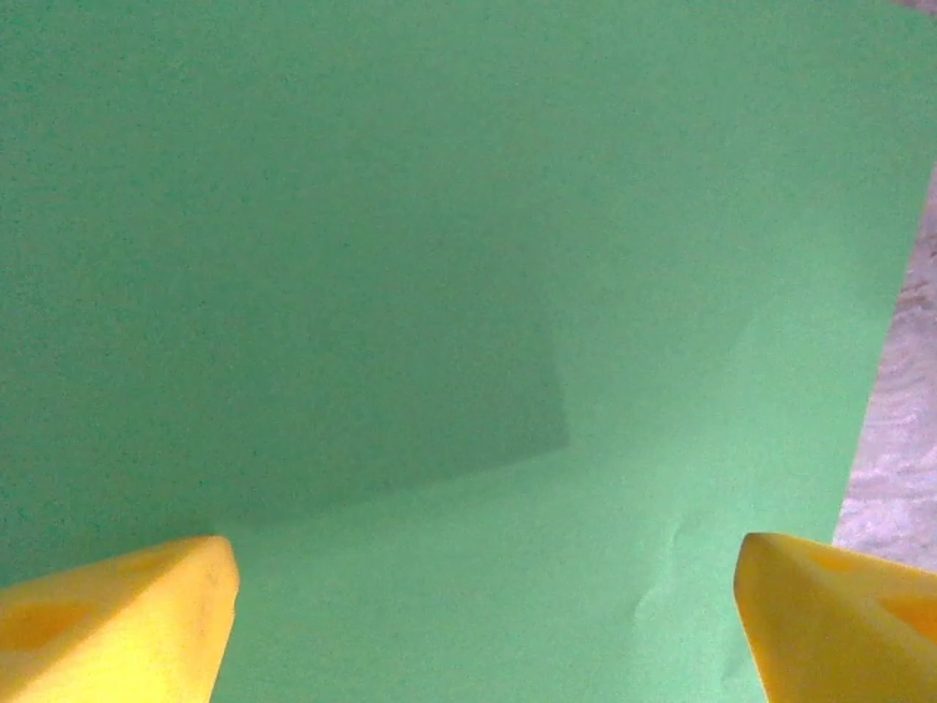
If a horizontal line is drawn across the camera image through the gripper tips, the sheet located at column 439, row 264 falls above it.
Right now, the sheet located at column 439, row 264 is 51 millimeters from the gripper tips.
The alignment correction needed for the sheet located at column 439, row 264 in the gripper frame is 8 millimeters left and 43 millimeters up.
